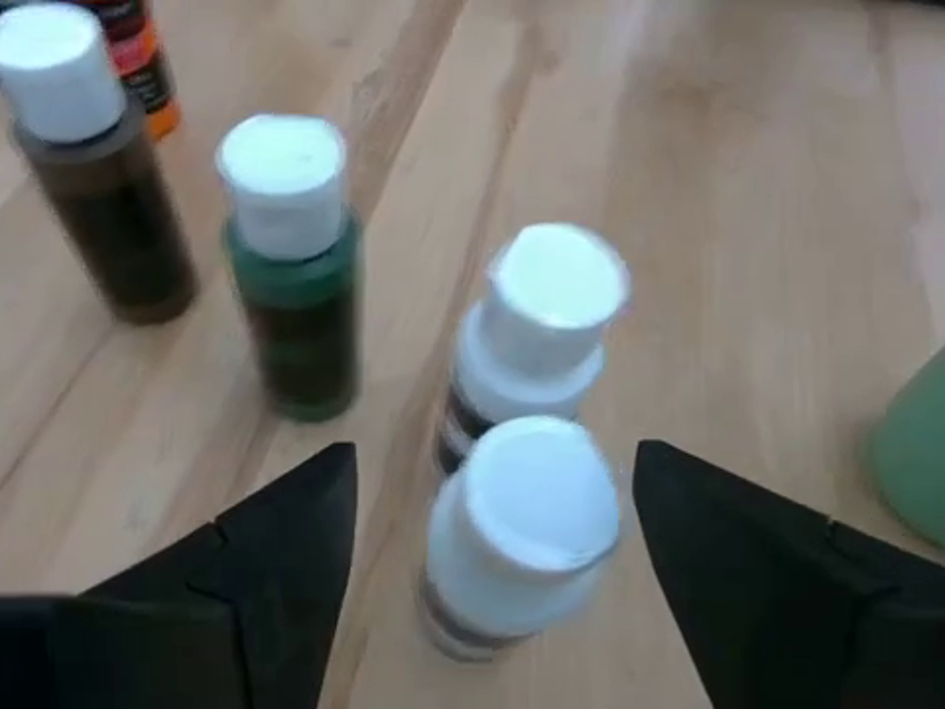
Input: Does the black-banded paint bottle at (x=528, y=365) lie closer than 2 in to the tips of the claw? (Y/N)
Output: Y.
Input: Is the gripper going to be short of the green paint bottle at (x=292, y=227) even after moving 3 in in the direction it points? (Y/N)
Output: N.
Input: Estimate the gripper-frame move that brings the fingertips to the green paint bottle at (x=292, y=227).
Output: 0.042 m left / 0.033 m up / 0.047 m forward.
